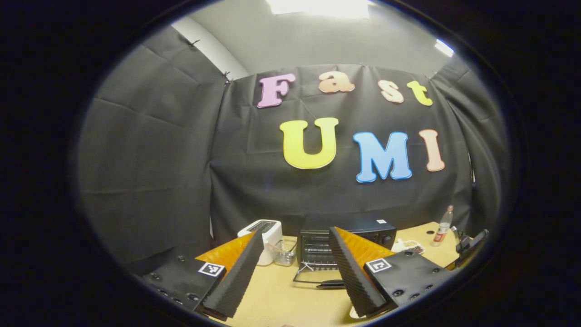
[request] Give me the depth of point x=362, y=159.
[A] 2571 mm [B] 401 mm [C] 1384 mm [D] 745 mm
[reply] D
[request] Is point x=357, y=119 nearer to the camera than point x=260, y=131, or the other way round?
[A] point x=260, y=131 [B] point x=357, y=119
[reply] B
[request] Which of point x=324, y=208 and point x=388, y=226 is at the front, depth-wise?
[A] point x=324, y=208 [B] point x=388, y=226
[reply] B
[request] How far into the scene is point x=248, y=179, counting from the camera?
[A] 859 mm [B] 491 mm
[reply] A
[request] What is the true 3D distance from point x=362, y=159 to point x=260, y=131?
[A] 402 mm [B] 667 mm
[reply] B
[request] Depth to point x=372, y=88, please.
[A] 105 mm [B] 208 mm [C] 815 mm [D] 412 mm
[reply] C
